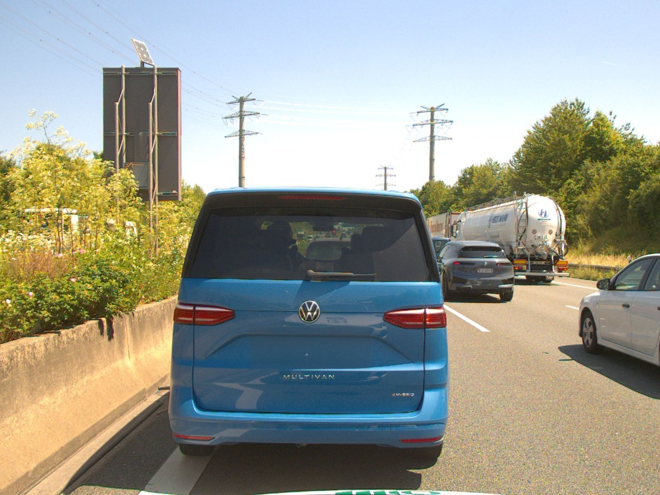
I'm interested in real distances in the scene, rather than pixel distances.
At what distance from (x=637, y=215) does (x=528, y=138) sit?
33.0m

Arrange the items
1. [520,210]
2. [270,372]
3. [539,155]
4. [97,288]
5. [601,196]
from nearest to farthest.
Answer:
1. [270,372]
2. [97,288]
3. [520,210]
4. [601,196]
5. [539,155]

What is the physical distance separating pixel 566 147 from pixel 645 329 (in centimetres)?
6195

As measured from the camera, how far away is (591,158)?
63.4 m

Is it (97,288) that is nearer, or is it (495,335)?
(97,288)

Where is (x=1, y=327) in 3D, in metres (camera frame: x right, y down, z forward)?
(-2.25, 0.52, 4.65)

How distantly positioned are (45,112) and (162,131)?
5107mm

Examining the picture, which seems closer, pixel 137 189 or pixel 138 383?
pixel 138 383

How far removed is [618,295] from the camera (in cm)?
889

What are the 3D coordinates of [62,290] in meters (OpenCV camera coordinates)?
(-2.16, 0.33, 5.48)

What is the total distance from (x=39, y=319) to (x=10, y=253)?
0.53m

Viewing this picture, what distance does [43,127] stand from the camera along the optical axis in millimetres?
6033

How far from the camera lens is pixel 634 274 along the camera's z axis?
28.8 ft

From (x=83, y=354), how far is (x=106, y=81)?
6.62 metres

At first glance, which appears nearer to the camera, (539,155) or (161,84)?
(161,84)

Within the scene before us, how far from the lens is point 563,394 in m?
6.94

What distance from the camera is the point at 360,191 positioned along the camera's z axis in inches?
160

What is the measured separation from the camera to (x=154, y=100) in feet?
36.2

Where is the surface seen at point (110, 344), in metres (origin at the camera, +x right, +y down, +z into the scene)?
(-2.02, 0.85, 6.20)

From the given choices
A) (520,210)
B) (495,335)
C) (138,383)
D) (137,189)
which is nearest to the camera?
(138,383)

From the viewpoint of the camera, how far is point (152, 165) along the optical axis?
1073 centimetres

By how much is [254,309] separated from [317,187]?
1.12 m

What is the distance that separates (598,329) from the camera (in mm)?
9580
